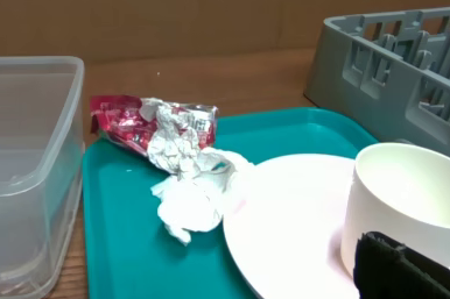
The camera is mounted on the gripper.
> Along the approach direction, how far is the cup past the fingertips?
roughly 0.136 metres
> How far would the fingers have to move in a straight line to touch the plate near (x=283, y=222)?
roughly 0.243 metres
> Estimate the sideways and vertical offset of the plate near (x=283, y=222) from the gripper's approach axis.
0.088 metres to the right, 0.148 metres down
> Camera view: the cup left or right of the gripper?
right
